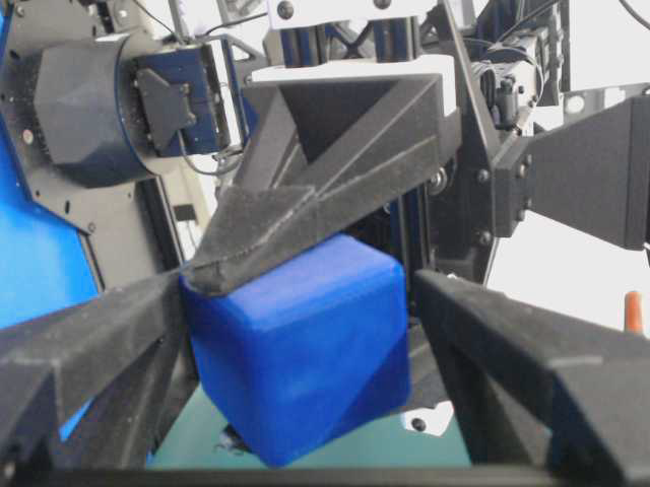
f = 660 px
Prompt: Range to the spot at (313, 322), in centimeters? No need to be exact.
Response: The camera is 13 cm from the spot at (313, 322).

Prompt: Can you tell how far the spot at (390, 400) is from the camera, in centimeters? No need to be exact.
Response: It's about 15 cm away.

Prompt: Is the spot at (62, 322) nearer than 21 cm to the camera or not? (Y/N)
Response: Y

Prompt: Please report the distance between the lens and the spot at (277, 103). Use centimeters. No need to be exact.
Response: Maybe 20 cm.

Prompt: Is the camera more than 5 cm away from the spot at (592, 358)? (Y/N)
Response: Y

